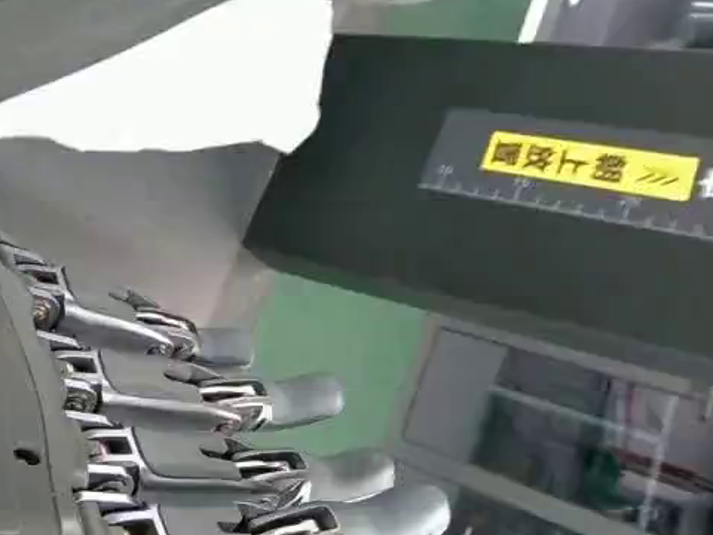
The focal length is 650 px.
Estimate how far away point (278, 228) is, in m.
0.352
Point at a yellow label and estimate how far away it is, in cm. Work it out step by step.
Location: (623, 170)
Edge pixels: (486, 152), (695, 180)
Apparent size = √((695 - 486)² + (180 - 152)²) = 211 px
True size ≈ 9.1 cm
Distance from the camera = focal length × true size / apparent size = 650 × 9.1 / 211 = 28.0 cm
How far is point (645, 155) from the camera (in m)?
0.286
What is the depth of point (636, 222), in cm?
27.6
